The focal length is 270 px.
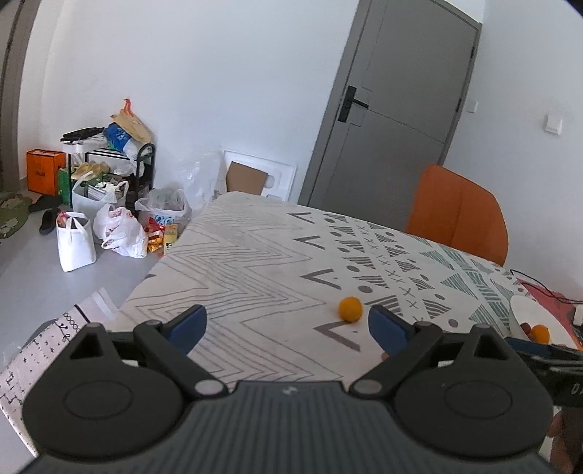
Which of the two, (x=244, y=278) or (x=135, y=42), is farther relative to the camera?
(x=135, y=42)

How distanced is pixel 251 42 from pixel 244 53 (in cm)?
8.7

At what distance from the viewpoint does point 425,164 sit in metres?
1.630

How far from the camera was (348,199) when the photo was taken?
174.5 centimetres

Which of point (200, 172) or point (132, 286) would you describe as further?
point (200, 172)

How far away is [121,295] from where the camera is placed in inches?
42.25

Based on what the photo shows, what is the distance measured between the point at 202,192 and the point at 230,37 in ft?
3.221

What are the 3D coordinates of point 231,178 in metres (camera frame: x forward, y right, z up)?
(1.619, -0.362, 0.402)

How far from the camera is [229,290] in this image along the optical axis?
0.250 m

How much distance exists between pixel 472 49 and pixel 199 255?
2.156m

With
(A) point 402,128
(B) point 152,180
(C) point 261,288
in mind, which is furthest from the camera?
(B) point 152,180

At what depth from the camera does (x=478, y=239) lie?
0.795 metres

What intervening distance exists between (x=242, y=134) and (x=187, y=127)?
0.363 meters

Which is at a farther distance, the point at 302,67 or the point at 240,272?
the point at 302,67

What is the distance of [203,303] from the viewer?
225mm

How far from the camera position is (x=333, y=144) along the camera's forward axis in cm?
158.3

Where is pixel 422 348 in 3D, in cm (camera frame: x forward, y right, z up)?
(7.6, 4.3, -3.4)

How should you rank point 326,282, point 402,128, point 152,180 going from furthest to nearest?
point 152,180 → point 402,128 → point 326,282

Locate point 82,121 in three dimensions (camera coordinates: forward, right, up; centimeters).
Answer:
(139.0, -151.6, 89.5)

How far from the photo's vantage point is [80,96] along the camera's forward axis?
1.297 metres

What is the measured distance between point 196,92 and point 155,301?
1617 millimetres

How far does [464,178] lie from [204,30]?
1.615 meters

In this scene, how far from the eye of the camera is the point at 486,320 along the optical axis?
0.316m
